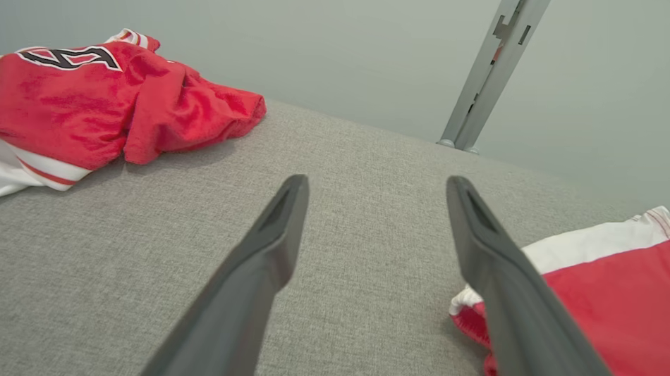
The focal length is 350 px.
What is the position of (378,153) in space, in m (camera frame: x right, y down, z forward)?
(0.046, -0.037, 0.353)

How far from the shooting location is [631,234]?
11.58 inches

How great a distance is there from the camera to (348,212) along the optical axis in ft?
0.88

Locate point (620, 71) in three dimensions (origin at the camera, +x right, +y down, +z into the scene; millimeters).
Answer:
(544, -222, 583)

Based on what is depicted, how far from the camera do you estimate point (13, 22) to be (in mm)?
665

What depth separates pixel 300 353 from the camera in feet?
0.60

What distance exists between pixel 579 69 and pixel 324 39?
1.594 feet

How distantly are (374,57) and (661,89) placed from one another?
57.2 cm

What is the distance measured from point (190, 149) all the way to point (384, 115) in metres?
0.49

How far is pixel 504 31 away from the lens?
575mm

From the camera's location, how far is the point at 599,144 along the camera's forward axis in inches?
26.69

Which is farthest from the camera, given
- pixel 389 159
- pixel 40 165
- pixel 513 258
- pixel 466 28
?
pixel 466 28

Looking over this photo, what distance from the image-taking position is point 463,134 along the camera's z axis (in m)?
0.71

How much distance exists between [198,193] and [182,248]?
0.05m

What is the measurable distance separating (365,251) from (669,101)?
776 millimetres

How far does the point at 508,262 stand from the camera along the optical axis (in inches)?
2.83

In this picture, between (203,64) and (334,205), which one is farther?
(203,64)

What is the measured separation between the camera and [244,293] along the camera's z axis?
0.07 metres

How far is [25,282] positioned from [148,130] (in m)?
0.11

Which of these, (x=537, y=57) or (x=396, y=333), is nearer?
(x=396, y=333)

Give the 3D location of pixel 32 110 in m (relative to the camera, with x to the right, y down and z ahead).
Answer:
(-0.193, -0.049, 0.226)

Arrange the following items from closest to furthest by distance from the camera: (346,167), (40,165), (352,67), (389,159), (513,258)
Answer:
(513,258) → (40,165) → (346,167) → (389,159) → (352,67)

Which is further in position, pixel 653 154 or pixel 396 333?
pixel 653 154
